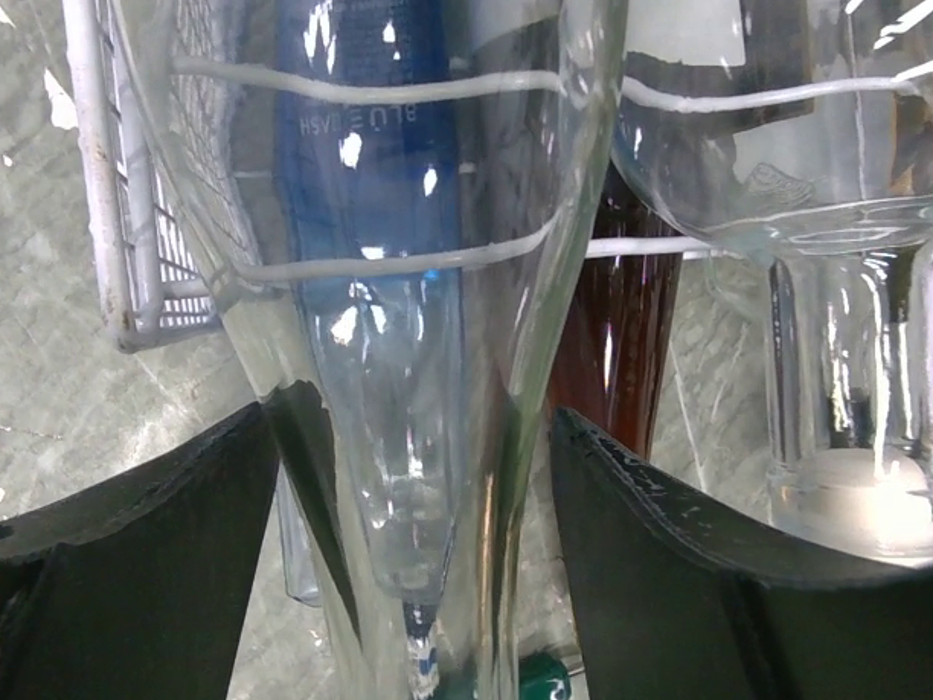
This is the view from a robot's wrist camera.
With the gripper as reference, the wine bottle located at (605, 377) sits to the right.
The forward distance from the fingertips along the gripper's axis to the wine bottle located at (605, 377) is 2.1 inches.
